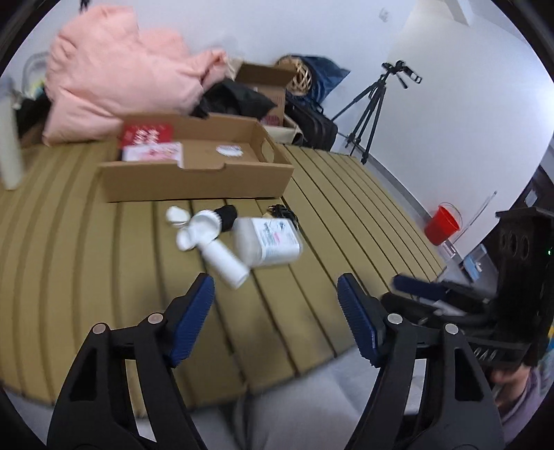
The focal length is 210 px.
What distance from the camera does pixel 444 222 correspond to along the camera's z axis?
1.513 m

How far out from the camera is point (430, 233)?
5.440 ft

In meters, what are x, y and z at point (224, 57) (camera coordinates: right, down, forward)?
(-0.136, -0.440, 0.442)

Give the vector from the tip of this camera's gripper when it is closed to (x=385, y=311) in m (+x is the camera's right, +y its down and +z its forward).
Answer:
(0.048, 0.005, -0.053)

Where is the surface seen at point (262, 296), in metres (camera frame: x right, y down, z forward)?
(-0.016, 0.094, 0.251)

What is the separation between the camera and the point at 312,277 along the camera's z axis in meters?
0.300

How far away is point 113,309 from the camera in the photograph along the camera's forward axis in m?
0.165

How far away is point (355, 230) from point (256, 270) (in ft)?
0.805

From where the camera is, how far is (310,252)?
33.3 centimetres

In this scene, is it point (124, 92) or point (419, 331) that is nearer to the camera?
point (419, 331)

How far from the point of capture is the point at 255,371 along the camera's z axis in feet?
0.597

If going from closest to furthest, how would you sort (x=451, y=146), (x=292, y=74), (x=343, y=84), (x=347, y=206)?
(x=347, y=206)
(x=292, y=74)
(x=343, y=84)
(x=451, y=146)

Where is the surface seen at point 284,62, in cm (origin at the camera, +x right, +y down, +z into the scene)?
(4.6, -73.4, 79.7)

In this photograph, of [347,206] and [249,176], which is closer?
[249,176]

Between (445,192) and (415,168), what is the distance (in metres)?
0.438

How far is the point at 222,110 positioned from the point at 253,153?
0.167m

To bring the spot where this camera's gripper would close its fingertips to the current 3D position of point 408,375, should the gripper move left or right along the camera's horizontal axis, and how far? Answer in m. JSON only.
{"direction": "right", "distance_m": 0.041}

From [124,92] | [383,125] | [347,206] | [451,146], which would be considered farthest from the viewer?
[383,125]

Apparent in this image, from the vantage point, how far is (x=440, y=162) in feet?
5.475

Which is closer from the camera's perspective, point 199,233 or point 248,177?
point 199,233

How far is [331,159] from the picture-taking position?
2.145ft

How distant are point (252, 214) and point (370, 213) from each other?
31.7 cm

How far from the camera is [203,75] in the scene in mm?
446

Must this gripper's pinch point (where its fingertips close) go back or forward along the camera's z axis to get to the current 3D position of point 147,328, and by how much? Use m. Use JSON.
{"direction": "back", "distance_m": 0.067}

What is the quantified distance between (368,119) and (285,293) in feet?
4.156

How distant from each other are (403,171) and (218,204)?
94.35 inches

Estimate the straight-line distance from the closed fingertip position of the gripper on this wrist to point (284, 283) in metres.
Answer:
0.154
